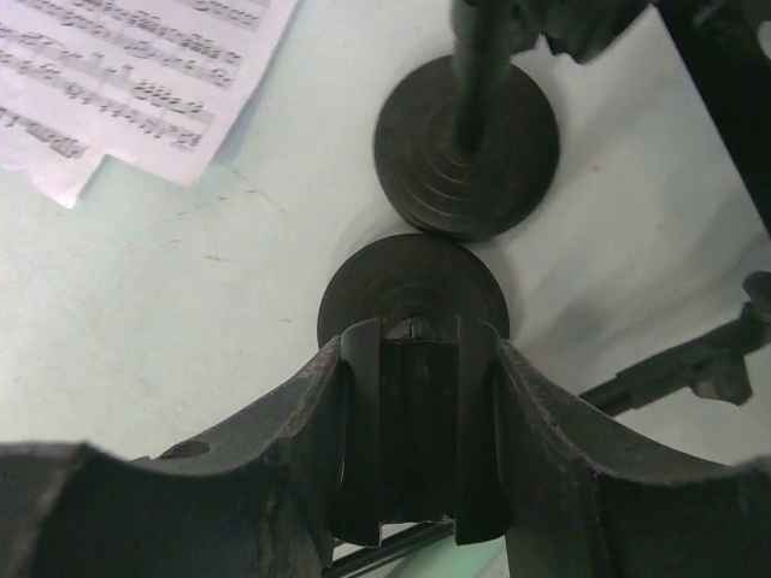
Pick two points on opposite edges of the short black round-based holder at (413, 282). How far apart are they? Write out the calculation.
Physical span ≈ 10.1 cm
Opposite edges: (326, 292), (497, 284)
Apparent span = √((497 - 326)² + (292 - 284)²) = 171 px
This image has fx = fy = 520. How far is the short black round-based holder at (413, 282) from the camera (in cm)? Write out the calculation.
Distance from the camera = focal length × physical span / apparent span = 520 × 10.1 / 171 = 30.7 cm
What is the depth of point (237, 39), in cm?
32.2
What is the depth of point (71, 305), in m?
0.325
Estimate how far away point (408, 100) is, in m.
0.306
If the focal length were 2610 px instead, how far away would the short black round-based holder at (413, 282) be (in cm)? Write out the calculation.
Distance from the camera = focal length × physical span / apparent span = 2610 × 10.1 / 171 = 154.2 cm
